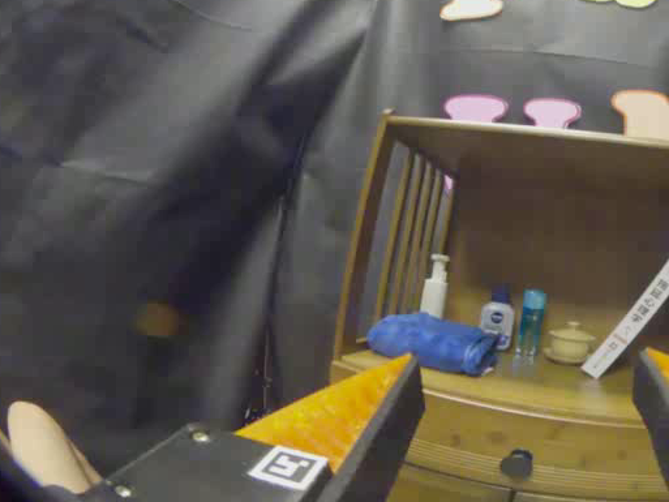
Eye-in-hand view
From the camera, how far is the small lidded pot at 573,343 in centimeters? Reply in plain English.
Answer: 62.5 centimeters from the camera.
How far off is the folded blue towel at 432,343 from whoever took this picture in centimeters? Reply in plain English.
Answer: I'd say 58.4 centimeters.
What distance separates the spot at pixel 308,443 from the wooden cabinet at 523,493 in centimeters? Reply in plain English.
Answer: Estimated: 46.3 centimeters.
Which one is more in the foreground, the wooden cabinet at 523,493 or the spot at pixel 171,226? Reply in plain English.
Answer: The nearer one is the wooden cabinet at 523,493.
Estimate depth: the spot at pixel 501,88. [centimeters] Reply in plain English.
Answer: Estimated at 88.9 centimeters.
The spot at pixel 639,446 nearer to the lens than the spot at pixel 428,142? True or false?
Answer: True.
